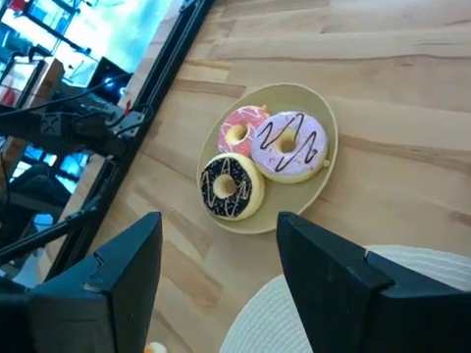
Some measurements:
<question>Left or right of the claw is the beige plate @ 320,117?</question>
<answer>right</answer>
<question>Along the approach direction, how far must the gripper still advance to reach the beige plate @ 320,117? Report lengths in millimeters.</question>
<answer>260 mm</answer>
